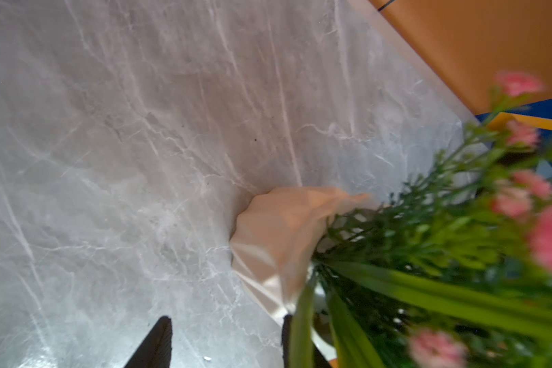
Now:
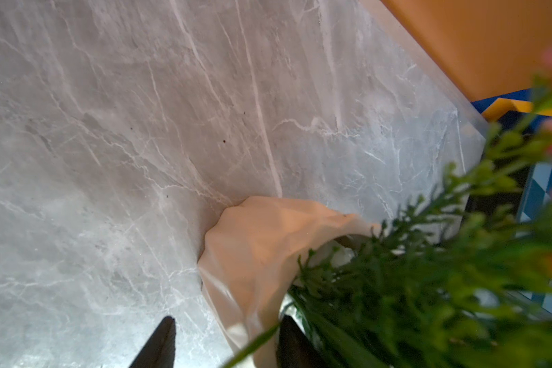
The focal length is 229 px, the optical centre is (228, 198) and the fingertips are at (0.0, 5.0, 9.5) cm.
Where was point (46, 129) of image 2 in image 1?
[119, 124]
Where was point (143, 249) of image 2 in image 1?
[187, 227]
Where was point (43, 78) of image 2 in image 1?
[119, 84]
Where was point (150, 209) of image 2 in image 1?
[194, 193]
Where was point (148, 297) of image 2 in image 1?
[188, 268]
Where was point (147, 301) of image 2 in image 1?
[187, 271]
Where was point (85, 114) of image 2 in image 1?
[148, 113]
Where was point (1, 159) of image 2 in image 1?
[85, 146]
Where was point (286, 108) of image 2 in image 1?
[307, 114]
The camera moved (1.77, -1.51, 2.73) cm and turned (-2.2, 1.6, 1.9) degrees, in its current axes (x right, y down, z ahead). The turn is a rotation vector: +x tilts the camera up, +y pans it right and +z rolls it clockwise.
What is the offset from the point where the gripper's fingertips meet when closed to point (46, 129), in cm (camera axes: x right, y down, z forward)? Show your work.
Same point in image 1: (119, 124)
Lens distortion: small
Without the rotation = (119, 124) rotated by (2.2, -1.6, -1.9) degrees = (107, 117)
Disparity in x = 107 − 46 = 61 px
Pixels from centre = 107 − 228 = -121 px
Depth = (focal length × move right − pixels from centre × move ahead) / disparity = (229 × 1.77 − (-121) × 2.73) / 61 = (405.33 − (-330.33)) / 61 = 735.66 / 61 = 12.1 cm
Right of the camera ≈ -9.7 cm
Down from the camera ≈ -3.4 cm
Offset = (right, down, depth) − fingertips = (-9.7, -3.4, 12.1) − (0.0, 5.0, 9.5) = (-9.7, -8.4, 2.6) cm
Would the fingertips close on that exact spot? no
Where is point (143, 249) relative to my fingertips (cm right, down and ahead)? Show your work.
Same point in image 1: (187, 227)
Lens distortion: small
Without the rotation = (187, 227) rotated by (2.2, -1.6, -1.9) degrees = (181, 220)
Disparity in x = 181 − 143 = 38 px
Pixels from centre = 181 − 228 = -47 px
Depth = (focal length × move right − pixels from centre × move ahead) / disparity = (229 × 1.77 − (-47) × 2.73) / 38 = (405.33 − (-128.31)) / 38 = 533.64 / 38 = 14.0 cm
Right of the camera ≈ -5.2 cm
Down from the camera ≈ 2.9 cm
Offset = (right, down, depth) − fingertips = (-5.2, 2.9, 14.0) − (0.0, 5.0, 9.5) = (-5.2, -2.1, 4.5) cm
Would the fingertips close on that exact spot? no
